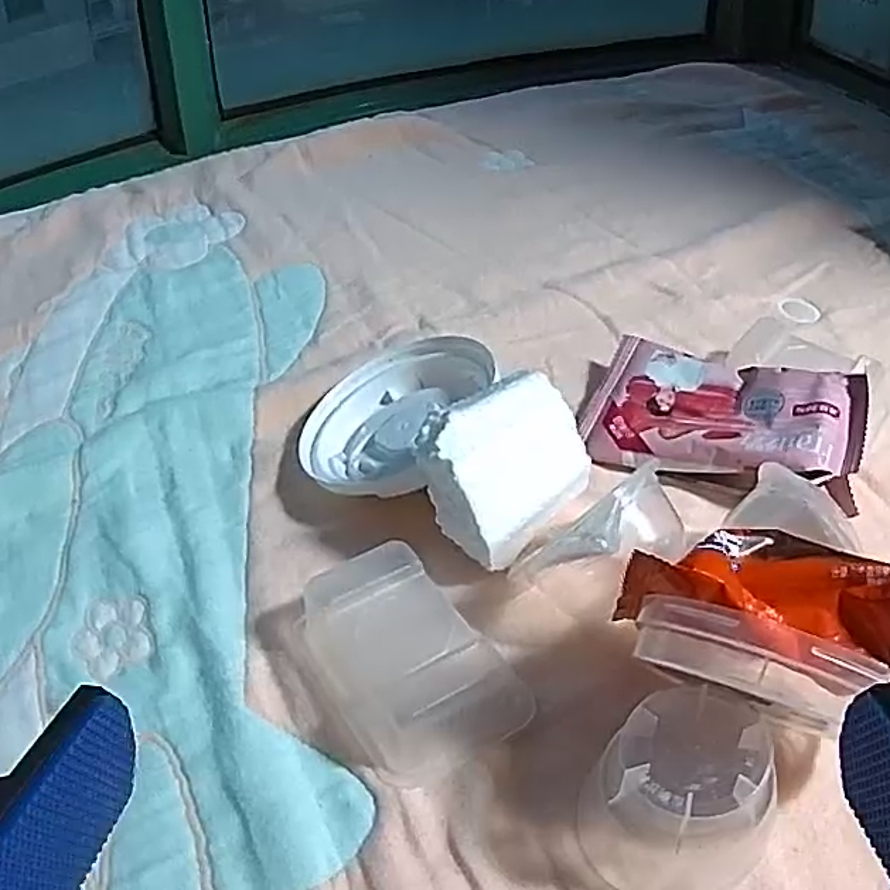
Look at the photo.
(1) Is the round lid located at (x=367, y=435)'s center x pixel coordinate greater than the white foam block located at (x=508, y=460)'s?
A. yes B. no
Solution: B.
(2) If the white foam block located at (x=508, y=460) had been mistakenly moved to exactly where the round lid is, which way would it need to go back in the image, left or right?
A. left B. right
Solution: B.
